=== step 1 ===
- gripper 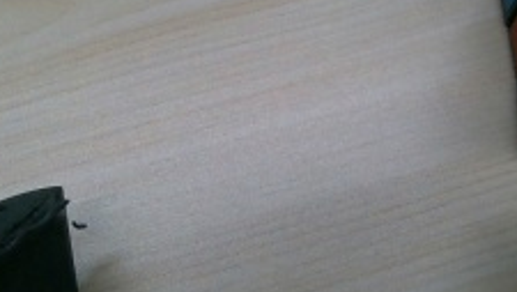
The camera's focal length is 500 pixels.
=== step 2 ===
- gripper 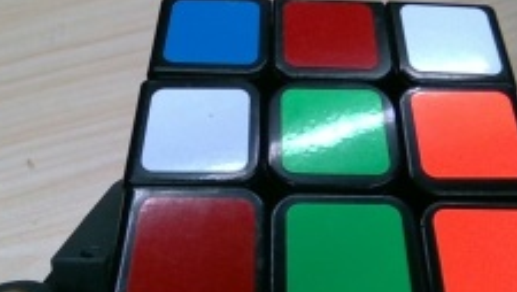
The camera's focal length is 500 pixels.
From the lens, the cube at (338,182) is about 5.9 cm away.
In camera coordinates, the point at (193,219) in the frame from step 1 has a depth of 10.3 cm.
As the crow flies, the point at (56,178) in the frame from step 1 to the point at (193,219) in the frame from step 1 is 3.2 cm.
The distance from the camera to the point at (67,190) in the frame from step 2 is 19.9 cm.
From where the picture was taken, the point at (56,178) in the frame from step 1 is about 10.9 cm away.
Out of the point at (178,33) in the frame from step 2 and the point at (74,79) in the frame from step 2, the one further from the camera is the point at (74,79) in the frame from step 2.
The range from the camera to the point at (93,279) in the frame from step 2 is 6.6 cm.
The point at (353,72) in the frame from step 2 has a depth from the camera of 6.8 cm.
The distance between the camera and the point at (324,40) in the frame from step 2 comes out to 7.2 cm.
